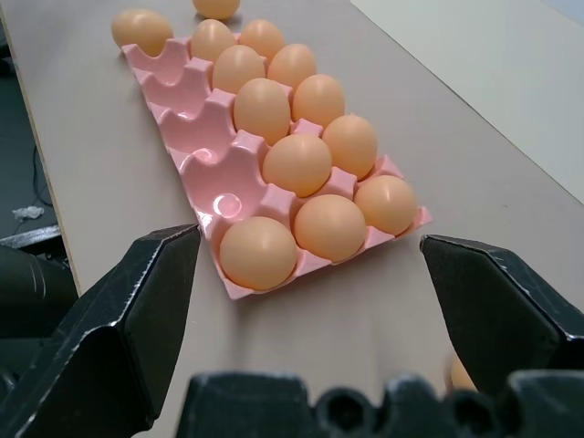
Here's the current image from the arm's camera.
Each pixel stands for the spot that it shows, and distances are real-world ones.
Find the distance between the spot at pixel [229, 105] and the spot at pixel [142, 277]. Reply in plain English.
Measured in 3D, the distance from the spot at pixel [229, 105] to the spot at pixel [142, 277] is 20.2 cm.
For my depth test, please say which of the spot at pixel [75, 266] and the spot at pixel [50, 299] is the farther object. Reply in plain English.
Of the spot at pixel [75, 266] and the spot at pixel [50, 299], the more distant from the viewpoint is the spot at pixel [50, 299].
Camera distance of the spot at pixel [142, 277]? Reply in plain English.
The depth of the spot at pixel [142, 277] is 6.5 cm.
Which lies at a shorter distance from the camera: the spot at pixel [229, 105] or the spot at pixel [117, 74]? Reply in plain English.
When the spot at pixel [229, 105] and the spot at pixel [117, 74] are compared by distance to the camera, the closer is the spot at pixel [229, 105].
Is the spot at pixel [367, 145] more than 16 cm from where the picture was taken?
yes
